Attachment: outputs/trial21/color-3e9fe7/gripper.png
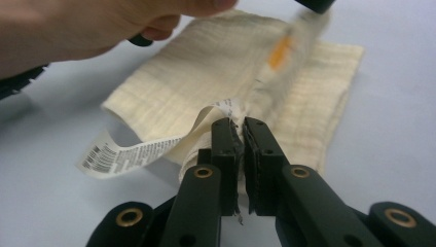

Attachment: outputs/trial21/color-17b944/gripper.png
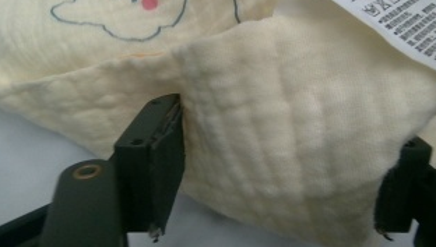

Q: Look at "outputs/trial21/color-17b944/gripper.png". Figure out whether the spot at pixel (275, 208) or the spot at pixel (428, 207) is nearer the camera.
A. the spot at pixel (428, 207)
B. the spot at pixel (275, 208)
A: A
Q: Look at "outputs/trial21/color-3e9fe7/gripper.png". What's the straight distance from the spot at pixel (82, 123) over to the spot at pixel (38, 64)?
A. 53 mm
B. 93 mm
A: A
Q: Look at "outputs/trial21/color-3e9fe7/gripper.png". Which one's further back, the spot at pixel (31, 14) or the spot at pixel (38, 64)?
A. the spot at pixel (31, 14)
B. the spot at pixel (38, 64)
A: B
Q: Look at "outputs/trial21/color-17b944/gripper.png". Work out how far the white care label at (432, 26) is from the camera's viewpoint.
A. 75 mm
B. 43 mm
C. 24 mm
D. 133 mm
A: A
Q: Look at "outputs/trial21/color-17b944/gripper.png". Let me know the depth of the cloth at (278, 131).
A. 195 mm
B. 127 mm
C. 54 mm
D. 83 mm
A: D
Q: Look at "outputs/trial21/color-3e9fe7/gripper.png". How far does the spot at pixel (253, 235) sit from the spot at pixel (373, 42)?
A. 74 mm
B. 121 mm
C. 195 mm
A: C
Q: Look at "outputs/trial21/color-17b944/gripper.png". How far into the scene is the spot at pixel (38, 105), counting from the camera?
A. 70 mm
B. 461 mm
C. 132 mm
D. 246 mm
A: C
